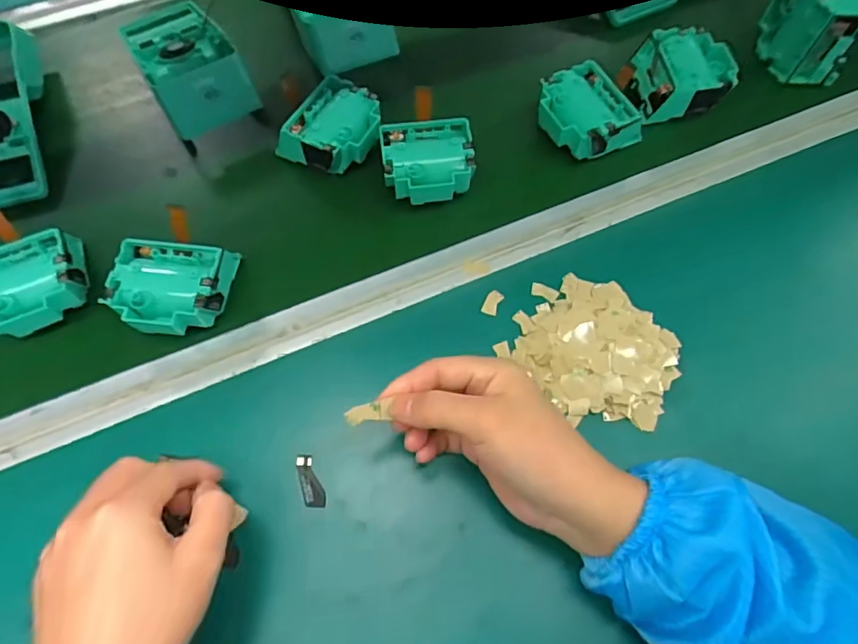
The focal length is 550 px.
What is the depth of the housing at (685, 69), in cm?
49.6
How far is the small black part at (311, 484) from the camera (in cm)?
37.1
